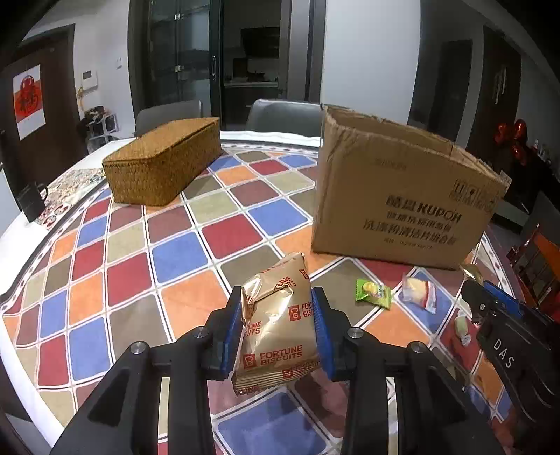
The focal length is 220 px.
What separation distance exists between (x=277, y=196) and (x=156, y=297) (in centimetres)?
23.8

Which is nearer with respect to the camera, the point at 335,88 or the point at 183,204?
the point at 183,204

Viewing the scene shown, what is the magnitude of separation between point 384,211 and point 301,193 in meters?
0.18

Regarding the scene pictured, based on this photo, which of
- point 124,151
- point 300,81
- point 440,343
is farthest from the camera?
point 300,81

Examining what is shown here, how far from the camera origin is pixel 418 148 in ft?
0.48

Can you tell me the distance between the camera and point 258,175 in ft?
1.33

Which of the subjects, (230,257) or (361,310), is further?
(230,257)

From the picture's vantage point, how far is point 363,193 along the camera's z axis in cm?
19.1

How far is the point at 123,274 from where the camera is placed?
8.79 inches

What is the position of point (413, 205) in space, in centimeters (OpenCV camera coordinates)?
(13.8, -3.3, 18.5)

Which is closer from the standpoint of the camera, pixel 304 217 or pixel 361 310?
pixel 361 310

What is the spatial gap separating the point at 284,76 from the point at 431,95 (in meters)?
2.70

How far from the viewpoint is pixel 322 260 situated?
0.25 metres

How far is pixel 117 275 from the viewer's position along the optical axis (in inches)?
8.68

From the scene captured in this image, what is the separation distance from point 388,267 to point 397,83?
52.19 inches

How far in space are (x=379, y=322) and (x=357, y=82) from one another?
1350 mm

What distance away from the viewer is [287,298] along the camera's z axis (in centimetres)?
9.5

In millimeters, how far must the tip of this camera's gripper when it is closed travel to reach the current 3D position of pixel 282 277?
27

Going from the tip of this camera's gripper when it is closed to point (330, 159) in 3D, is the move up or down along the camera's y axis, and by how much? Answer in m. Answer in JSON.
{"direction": "up", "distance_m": 0.104}

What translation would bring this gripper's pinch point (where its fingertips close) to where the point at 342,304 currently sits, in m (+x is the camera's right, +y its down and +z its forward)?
(0.067, 0.034, 0.079)

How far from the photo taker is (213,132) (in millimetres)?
425

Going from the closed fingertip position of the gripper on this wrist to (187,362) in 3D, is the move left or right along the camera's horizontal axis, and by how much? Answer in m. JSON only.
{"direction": "left", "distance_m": 0.029}

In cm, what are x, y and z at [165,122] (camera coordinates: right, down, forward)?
(-48.2, -49.8, 74.2)

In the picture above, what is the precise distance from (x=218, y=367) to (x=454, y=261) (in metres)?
0.31

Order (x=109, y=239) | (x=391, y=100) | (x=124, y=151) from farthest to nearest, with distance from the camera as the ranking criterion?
1. (x=391, y=100)
2. (x=124, y=151)
3. (x=109, y=239)

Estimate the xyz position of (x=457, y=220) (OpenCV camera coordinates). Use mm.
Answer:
(205, -20, 182)

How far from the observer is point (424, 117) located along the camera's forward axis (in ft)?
8.07
